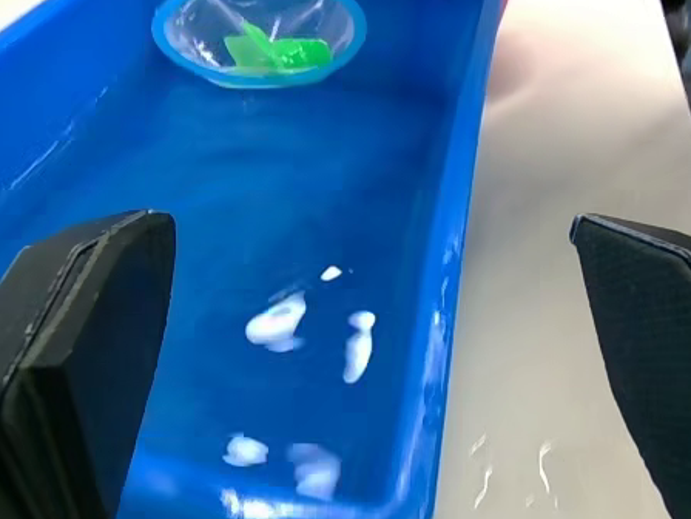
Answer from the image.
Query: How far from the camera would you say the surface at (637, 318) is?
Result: 3.2 inches
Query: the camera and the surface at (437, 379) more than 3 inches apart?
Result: yes
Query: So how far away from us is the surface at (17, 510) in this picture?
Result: 2.3 inches
